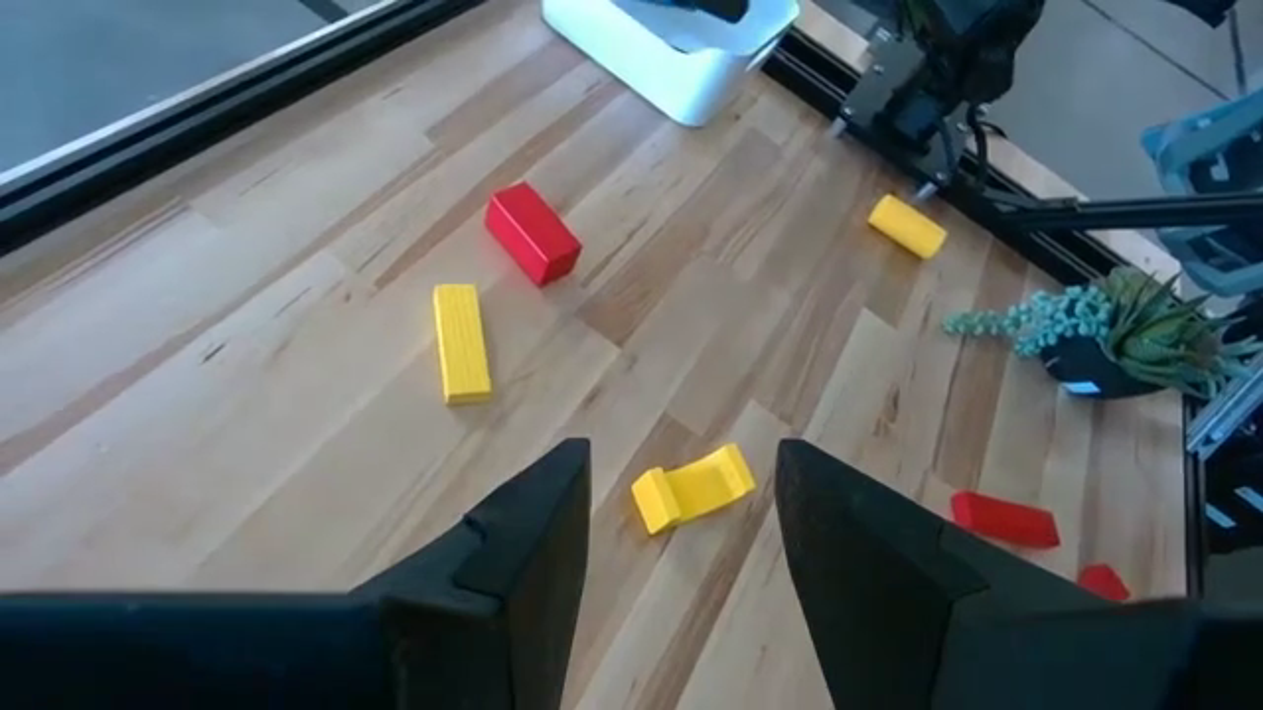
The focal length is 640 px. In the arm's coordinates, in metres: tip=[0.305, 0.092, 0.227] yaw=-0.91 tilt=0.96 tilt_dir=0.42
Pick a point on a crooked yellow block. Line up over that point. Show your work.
Crooked yellow block: pixel (677, 494)
Where the gripper would land: (495, 661)
Error right in the image ≈ 0.090 m
Error up in the image ≈ 0.090 m
Image right, in the arm's axes = (cos(yaw), sin(yaw)) = (cos(-0.91), sin(-0.91)) = (0.614, -0.790)
Image up, in the arm's axes = (-sin(yaw), cos(yaw)) = (0.790, 0.614)
Move = error right × image right + error up × image up = 0.090 × (0.614, -0.790) + 0.090 × (0.790, 0.614) = (0.126, -0.016) m
Target = tip + move = (0.305, 0.092) + (0.126, -0.016) = (0.431, 0.076) m
Distance to move = √(0.126² + (-0.016)²) = 0.127 m
Lined up to begin with (within 0.02 m)? 0.127 ≥ 0.02, so no
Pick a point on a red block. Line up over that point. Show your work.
Red block: pixel (537, 239)
Where the gripper would land: (495, 661)
Error right in the image ≈ -0.007 m (as if seen from straight overhead; perspective puts the point's pixel right of the landing spot)
Error up in the image ≈ 0.239 m
Image right, in the arm's axes = (cos(yaw), sin(yaw)) = (cos(-0.91), sin(-0.91)) = (0.614, -0.790)
Image up, in the arm's axes = (-sin(yaw), cos(yaw)) = (0.790, 0.614)
Move = error right × image right + error up × image up = -0.007 × (0.614, -0.790) + 0.239 × (0.790, 0.614) = (0.185, 0.152) m
Target = tip + move = (0.305, 0.092) + (0.185, 0.152) = (0.490, 0.244) m
Distance to move = √(0.185² + 0.152²) = 0.239 m
Lined up to begin with (within 0.02 m)? 0.239 ≥ 0.02, so no
